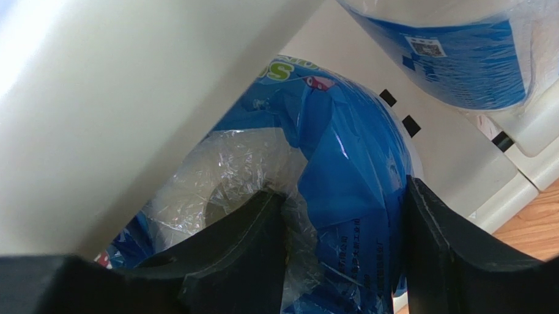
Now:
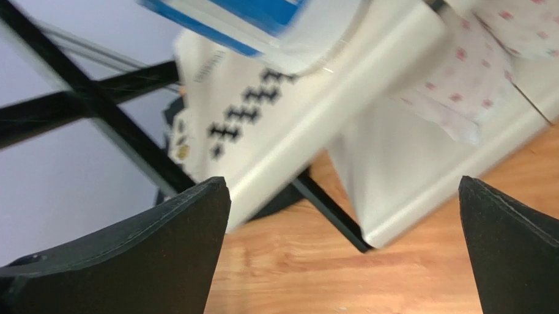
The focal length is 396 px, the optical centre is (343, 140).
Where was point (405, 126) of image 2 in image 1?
hidden
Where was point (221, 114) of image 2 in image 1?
hidden
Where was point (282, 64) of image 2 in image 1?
hidden
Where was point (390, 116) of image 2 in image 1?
hidden
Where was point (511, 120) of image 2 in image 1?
[502, 191]
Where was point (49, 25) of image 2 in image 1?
out of view
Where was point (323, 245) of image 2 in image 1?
out of view
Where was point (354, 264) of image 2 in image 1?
out of view
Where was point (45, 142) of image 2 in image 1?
out of view
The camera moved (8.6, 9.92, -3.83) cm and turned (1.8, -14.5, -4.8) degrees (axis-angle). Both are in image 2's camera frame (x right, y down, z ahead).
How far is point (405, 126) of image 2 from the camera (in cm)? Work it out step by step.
Same point in image 1: hidden, so can't triangulate
Estimated depth ≈ 46.6 cm
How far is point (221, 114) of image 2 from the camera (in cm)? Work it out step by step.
Same point in image 1: hidden, so can't triangulate
Estimated depth ≈ 34.1 cm
